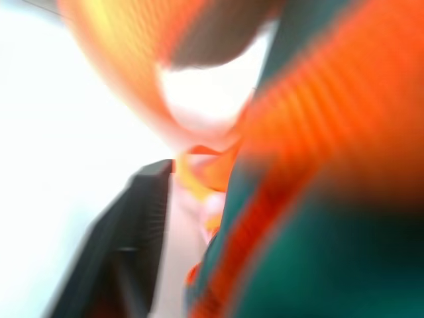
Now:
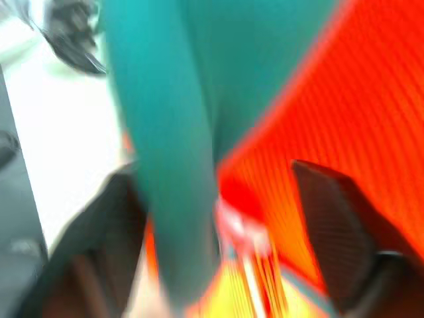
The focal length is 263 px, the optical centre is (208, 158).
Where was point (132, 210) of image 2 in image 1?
on the gripper
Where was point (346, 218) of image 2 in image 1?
on the gripper
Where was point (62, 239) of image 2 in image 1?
on the gripper
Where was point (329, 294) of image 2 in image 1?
on the gripper
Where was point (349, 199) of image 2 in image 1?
on the gripper
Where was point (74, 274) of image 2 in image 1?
on the gripper
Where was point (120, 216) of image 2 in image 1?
on the gripper
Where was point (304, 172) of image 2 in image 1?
on the gripper
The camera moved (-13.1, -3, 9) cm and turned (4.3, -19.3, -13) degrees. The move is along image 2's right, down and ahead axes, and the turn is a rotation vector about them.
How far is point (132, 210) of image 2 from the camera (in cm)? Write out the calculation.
In image 1: it moves with the camera, so can't triangulate
Depth ≈ 7.3 cm
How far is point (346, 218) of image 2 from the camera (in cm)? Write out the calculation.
In image 1: it moves with the camera, so can't triangulate
Depth ≈ 6.6 cm
